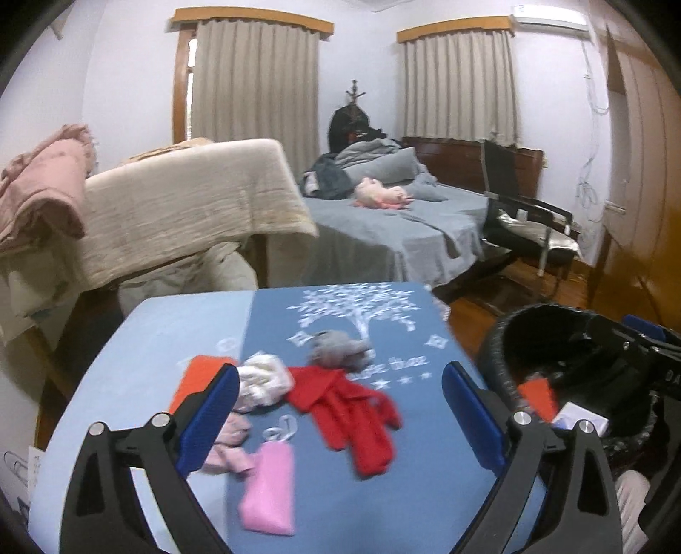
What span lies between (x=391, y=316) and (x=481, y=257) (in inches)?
46.66

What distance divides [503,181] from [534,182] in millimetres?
1097

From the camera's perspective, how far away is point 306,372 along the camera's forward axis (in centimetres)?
28.3

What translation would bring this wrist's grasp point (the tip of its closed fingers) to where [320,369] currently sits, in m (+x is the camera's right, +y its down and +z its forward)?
(-0.023, 0.055, 0.154)

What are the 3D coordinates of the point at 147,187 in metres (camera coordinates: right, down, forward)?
(-0.467, -0.248, 0.463)

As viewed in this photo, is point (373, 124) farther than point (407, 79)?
Yes

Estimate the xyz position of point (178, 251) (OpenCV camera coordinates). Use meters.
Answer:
(-0.420, -0.100, 0.575)

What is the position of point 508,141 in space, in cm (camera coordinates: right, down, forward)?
(162.7, -144.1, 182.5)

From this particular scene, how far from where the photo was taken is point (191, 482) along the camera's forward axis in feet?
0.529

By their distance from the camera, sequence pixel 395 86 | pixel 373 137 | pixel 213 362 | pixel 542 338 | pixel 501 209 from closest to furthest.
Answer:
1. pixel 213 362
2. pixel 542 338
3. pixel 501 209
4. pixel 373 137
5. pixel 395 86

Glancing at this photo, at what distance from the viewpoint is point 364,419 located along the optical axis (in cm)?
22.2

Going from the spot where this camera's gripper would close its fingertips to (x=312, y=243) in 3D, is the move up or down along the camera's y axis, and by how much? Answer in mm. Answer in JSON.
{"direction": "up", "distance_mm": 168}

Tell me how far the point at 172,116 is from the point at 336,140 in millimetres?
1888

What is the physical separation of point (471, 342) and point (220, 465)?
3.740 feet

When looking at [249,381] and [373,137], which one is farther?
[373,137]

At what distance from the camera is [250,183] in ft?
2.082

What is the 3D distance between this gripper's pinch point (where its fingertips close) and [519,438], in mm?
94

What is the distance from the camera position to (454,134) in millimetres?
2251

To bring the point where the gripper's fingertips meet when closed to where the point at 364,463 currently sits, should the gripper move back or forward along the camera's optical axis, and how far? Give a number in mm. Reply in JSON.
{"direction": "forward", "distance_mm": 53}

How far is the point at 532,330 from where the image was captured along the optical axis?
0.380 meters

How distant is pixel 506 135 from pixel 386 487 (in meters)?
2.824

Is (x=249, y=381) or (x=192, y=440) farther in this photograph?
(x=249, y=381)

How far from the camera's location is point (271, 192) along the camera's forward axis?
65.7 cm

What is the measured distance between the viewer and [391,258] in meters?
0.859

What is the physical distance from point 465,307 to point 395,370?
118.8cm

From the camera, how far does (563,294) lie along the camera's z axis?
1.429 metres

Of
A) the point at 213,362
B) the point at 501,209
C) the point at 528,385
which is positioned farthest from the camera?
the point at 501,209
